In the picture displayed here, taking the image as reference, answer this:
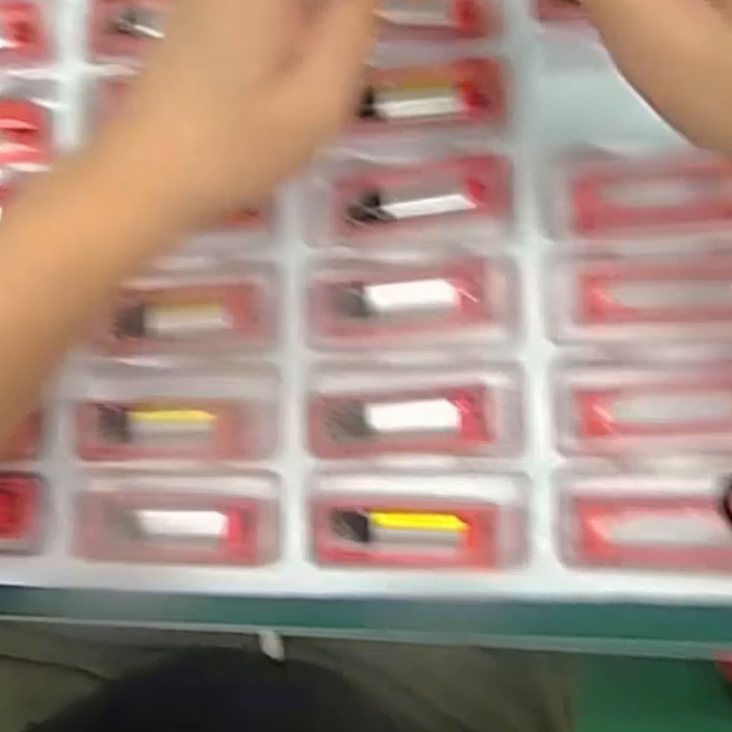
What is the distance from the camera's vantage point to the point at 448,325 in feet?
1.290

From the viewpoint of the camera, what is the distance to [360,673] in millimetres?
502

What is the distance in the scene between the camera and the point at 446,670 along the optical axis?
51.4 cm

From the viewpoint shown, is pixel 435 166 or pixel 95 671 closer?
pixel 435 166

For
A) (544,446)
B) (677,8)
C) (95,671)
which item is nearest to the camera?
(677,8)

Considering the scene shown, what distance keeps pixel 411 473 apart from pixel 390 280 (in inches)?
3.61

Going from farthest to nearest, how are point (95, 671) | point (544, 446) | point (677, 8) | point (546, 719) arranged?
point (546, 719)
point (95, 671)
point (544, 446)
point (677, 8)

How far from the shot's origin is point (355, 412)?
0.381 m

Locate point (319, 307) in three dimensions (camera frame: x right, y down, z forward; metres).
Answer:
(-0.023, -0.029, 0.394)

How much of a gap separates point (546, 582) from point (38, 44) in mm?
363

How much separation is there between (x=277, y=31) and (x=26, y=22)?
0.238 metres

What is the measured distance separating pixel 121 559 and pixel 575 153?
289mm

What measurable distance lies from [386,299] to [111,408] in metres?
0.141

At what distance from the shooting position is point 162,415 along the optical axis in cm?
38.7

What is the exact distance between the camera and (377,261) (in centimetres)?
39.6

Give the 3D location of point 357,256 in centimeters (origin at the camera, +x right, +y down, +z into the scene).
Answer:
(-0.5, -5.3, 39.6)

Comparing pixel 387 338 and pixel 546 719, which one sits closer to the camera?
pixel 387 338

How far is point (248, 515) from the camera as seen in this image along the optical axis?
0.385 meters

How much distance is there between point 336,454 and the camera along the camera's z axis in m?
0.377

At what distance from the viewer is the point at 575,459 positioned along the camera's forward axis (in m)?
0.378

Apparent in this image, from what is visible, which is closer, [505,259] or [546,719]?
[505,259]

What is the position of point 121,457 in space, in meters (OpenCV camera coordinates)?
(-0.117, 0.043, 0.386)
